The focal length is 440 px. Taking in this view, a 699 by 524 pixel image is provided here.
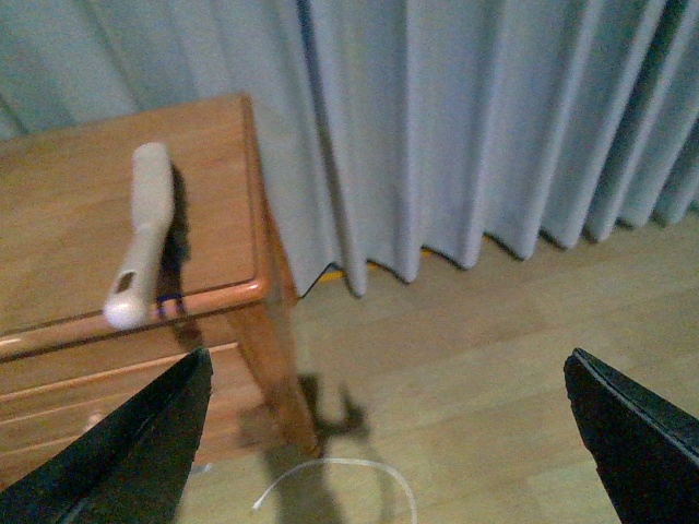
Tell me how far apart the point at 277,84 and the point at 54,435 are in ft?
1.91

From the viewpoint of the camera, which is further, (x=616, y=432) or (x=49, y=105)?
(x=49, y=105)

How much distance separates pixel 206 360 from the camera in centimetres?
9.8

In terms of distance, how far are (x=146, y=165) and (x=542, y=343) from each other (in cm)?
86.0

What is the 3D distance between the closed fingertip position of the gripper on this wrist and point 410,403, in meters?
0.82

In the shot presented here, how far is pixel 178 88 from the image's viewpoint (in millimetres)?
672

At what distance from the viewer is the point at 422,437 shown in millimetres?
821

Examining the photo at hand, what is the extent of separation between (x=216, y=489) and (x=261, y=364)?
402 millimetres

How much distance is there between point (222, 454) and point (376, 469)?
0.903 feet

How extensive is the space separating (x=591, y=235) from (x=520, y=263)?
0.23 m

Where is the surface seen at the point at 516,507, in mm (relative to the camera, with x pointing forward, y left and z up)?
(717, -276, -400)

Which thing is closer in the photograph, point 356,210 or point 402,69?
point 402,69

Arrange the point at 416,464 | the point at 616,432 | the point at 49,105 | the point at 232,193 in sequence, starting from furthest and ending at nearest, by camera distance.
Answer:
the point at 416,464, the point at 49,105, the point at 232,193, the point at 616,432

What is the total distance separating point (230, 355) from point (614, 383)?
45.6 centimetres

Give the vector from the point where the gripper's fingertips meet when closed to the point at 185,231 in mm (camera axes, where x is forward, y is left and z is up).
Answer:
(358, 182, 60)

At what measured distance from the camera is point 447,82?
2.524 ft

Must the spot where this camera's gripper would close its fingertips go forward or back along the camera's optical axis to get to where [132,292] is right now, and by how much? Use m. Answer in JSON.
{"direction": "forward", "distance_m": 0.172}

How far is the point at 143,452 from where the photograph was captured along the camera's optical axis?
0.240ft

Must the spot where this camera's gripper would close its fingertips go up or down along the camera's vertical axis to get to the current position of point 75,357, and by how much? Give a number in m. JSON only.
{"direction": "down", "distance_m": 0.069}

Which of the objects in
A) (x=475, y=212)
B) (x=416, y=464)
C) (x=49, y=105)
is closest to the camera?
(x=49, y=105)

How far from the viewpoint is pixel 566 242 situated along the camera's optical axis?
1141 mm

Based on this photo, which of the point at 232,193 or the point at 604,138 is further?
the point at 604,138

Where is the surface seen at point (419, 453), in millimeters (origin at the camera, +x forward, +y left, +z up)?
(798, -129, -344)

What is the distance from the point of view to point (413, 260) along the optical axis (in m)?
1.05

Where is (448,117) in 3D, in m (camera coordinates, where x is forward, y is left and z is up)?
(0.828, -0.188, 0.286)

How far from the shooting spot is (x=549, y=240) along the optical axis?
1173 mm

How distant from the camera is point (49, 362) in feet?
1.41
